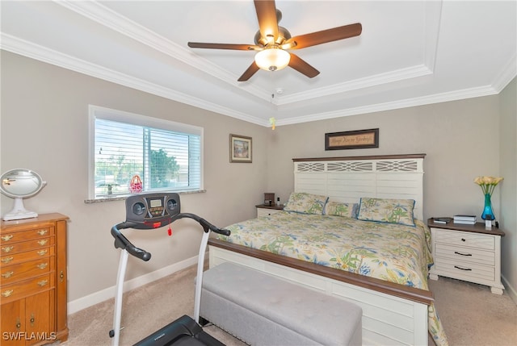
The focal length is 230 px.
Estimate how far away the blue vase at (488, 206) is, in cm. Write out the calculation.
Edges: (486, 193), (490, 220)
Real size ≈ 34.1 cm
Apparent size = √((490 - 486)² + (220 - 193)²) = 27 px
Distance from the camera = focal length × real size / apparent size = 230 × 34.1 / 27 = 290.5 cm
